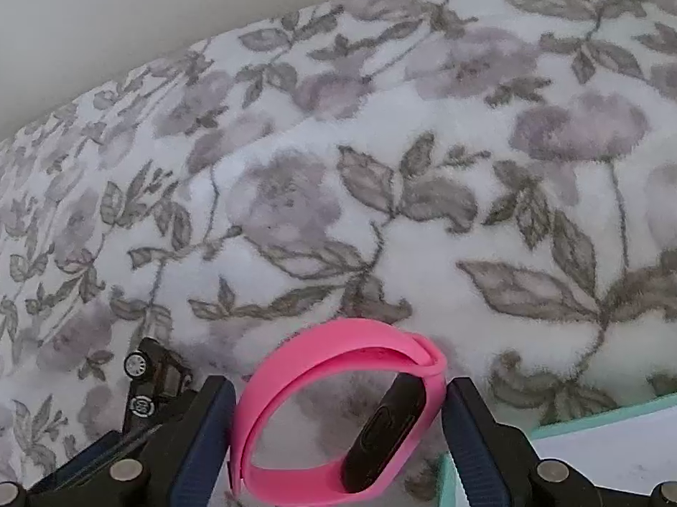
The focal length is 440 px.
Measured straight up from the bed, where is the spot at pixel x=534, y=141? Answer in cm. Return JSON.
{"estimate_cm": 0.0}

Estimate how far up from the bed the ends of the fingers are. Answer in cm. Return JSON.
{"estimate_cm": 4.5}

